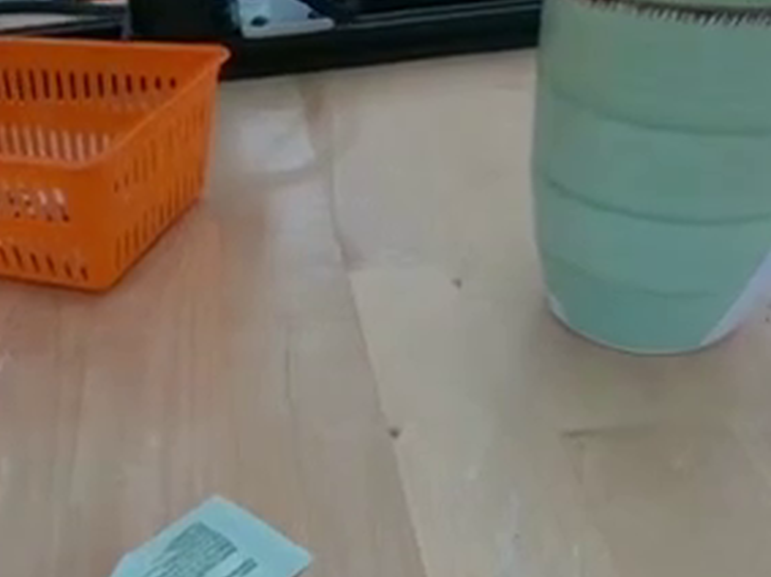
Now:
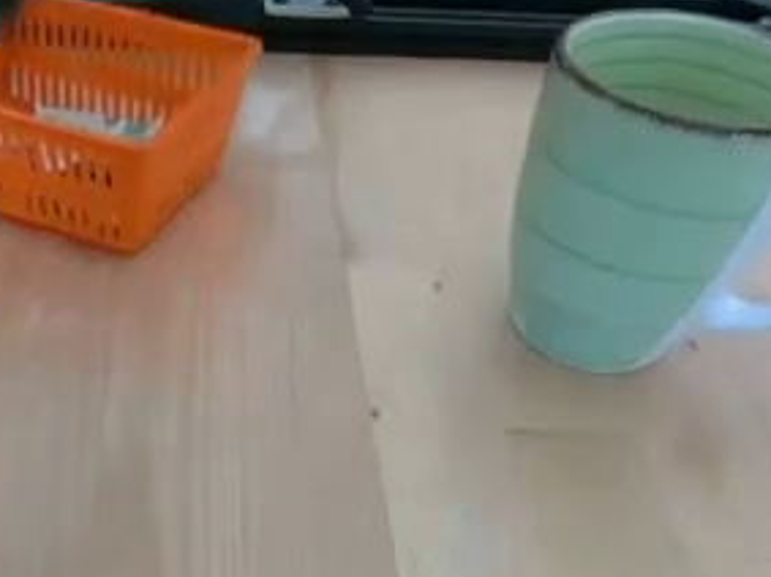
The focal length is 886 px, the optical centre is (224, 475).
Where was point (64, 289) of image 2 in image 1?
[30, 340]
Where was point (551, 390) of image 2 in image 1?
[608, 381]
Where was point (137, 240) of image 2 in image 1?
[108, 277]
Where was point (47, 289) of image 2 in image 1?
[12, 342]
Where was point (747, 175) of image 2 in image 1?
out of view
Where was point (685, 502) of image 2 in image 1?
out of view
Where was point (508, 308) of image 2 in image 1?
[543, 297]
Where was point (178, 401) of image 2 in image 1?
[158, 445]
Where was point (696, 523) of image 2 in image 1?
out of view
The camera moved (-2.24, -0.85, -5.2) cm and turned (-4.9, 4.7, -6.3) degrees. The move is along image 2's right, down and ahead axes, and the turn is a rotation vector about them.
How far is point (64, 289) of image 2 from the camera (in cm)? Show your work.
In image 1: (30, 340)
Lens distortion: small
Without the rotation = (30, 340) rotated by (4.9, -4.7, 6.3) degrees = (-31, 232)
Shift in x = -31 - 64 = -95 px
Pixels from centre = -31 - 224 = -255 px
Depth = (focal length · move right - pixels from centre · move ahead) / shift = (886 · (-2.24) - (-255) · (-5.2)) / (-95) = (-1984.64 - 1326) / (-95) = -3310.64 / (-95) = 34.8 cm
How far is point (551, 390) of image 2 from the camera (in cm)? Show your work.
In image 1: (608, 381)
Lens distortion: small
Without the rotation = (608, 381) rotated by (4.9, -4.7, 6.3) degrees = (540, 346)
Shift in y = 346 - 390 = -44 px
Pixels from centre = 346 - 475 = -129 px
Depth = (focal length · move down - pixels from centre · move ahead) / shift = (886 · (-0.85) - (-129) · (-5.2)) / (-44) = (-753.1 - 670.8) / (-44) = -1423.9 / (-44) = 32.4 cm
